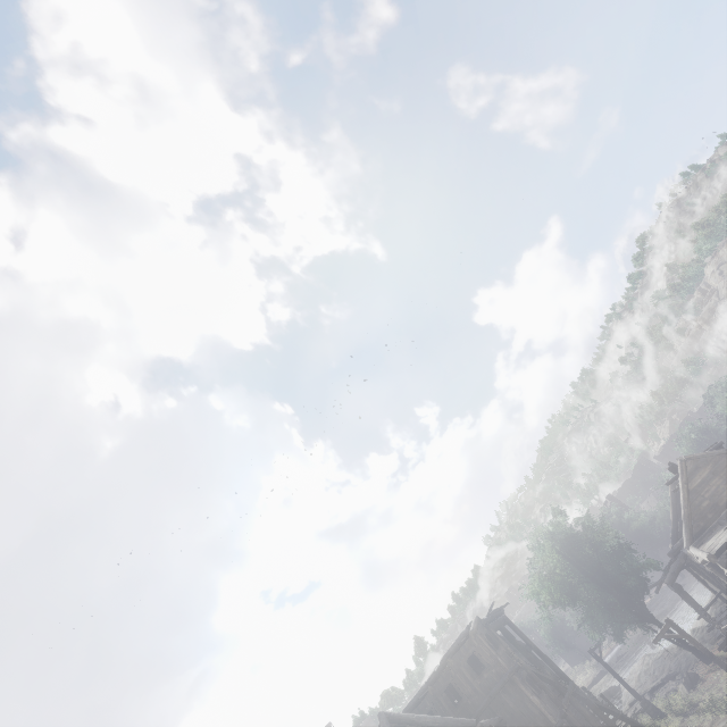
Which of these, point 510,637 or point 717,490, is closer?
point 717,490

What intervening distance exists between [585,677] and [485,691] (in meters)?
52.6

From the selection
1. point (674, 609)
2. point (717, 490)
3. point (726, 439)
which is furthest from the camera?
point (726, 439)

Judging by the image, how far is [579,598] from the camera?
29.2 metres

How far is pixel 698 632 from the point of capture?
3123cm

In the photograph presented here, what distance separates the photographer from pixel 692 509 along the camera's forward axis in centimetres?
2177

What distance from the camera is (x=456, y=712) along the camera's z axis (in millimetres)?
21625

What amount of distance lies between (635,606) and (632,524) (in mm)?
38584

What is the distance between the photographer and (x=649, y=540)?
189 ft

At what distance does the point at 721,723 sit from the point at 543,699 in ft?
29.1

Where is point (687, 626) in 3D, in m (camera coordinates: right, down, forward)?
(40.51, 32.85, 45.41)

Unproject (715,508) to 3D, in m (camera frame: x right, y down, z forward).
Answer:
(20.57, 8.47, 21.27)

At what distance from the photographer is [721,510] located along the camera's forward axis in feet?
69.2

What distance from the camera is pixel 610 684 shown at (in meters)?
49.4

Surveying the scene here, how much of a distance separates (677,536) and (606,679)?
129ft

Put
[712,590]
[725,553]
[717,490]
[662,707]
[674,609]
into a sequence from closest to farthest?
[725,553] → [717,490] → [662,707] → [712,590] → [674,609]

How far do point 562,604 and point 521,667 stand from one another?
8.79m

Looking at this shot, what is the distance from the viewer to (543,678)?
2289cm

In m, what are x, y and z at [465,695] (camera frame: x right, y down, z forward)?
(6.07, 19.82, 21.69)

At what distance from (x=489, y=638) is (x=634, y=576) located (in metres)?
13.1

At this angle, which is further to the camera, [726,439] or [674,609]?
[726,439]

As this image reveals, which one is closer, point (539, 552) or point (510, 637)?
point (510, 637)

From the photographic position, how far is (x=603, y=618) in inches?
1104
